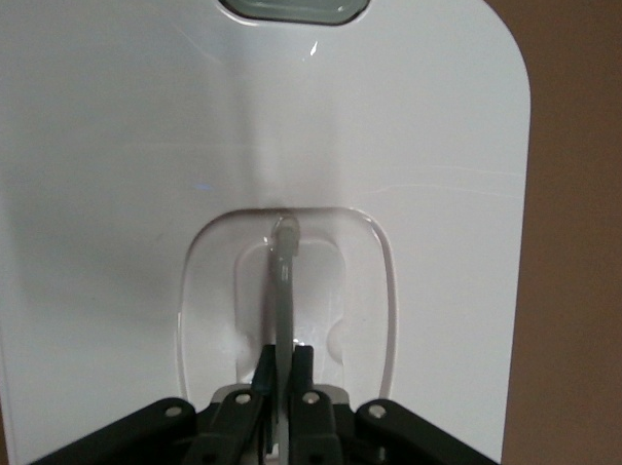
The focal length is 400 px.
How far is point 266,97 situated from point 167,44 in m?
0.049

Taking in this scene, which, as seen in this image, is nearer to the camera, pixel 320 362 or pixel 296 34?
pixel 296 34

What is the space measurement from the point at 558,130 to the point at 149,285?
0.330 metres

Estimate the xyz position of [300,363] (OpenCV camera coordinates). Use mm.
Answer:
(-4, 48, 144)

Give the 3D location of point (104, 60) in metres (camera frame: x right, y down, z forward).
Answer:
(-0.090, -0.076, 0.173)

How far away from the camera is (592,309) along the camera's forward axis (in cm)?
36.7

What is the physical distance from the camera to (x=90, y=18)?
0.167 meters

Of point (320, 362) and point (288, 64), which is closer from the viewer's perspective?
point (288, 64)

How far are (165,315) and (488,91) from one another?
0.205 metres

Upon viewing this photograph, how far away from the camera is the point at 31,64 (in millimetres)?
166

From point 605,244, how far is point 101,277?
1.316 feet

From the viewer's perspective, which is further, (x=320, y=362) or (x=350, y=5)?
(x=320, y=362)

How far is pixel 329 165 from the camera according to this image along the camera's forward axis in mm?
204

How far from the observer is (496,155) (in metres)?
0.220

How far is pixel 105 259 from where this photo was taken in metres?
0.188

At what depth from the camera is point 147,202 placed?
0.187m

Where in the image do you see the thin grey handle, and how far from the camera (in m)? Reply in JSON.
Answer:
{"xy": [285, 284], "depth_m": 0.173}

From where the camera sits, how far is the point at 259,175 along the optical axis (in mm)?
196
